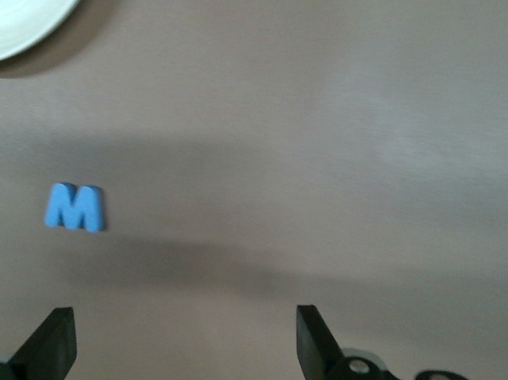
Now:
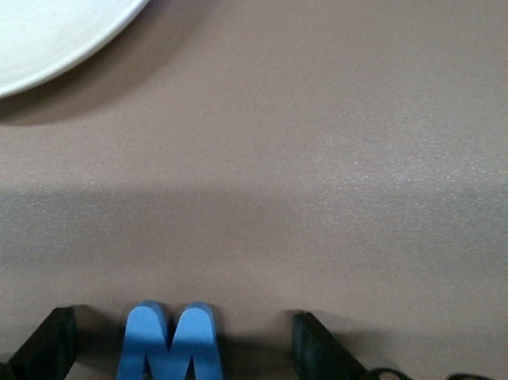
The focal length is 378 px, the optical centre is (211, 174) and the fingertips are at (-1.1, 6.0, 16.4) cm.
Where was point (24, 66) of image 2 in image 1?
[1, 43]
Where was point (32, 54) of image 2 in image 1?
[7, 36]
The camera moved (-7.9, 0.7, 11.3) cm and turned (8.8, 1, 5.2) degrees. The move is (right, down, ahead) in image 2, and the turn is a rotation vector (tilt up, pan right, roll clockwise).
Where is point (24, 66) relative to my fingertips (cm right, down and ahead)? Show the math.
Same point in image 1: (1, 43)
Lens distortion: small
Without the rotation = (1, 43) rotated by (-8.8, -1, -5.2) degrees = (-8, 123)
Shift in y = 123 - 66 = 57 px
Pixels from centre = 123 - 174 = -51 px
Depth = (focal length * move down - pixels from centre * move ahead) / shift = (378 * 0.7 - (-51) * 11.3) / 57 = (264.6 - (-576.3)) / 57 = 840.9 / 57 = 14.8 cm
Right of the camera = (x - centre x) * depth / focal length = (24 - 211) * 14.8 / 378 = -7.3 cm
Down from the camera = (y - centre y) * depth / focal length = (66 - 174) * 14.8 / 378 = -4.2 cm
From the fingertips = (right, down, depth) - fingertips = (-7.3, -4.2, 14.8) - (-1.1, 6.0, 16.4) = (-6.2, -10.2, -1.6) cm
Would the fingertips close on that exact spot? no
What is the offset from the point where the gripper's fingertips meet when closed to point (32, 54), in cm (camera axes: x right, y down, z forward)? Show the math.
Same point in image 1: (7, 36)
Lens distortion: small
Without the rotation = (7, 36) rotated by (-8.8, -1, -5.2) degrees = (-2, 116)
Shift in y = 116 - 54 = 62 px
Pixels from centre = 116 - 174 = -58 px
Depth = (focal length * move down - pixels from centre * move ahead) / shift = (378 * 0.7 - (-58) * 11.3) / 62 = (264.6 - (-655.4)) / 62 = 920 / 62 = 14.8 cm
Right of the camera = (x - centre x) * depth / focal length = (32 - 211) * 14.8 / 378 = -7.0 cm
Down from the camera = (y - centre y) * depth / focal length = (54 - 174) * 14.8 / 378 = -4.7 cm
From the fingertips = (right, down, depth) - fingertips = (-7.0, -4.7, 14.8) - (-1.1, 6.0, 16.4) = (-5.9, -10.7, -1.6) cm
Would the fingertips close on that exact spot? no
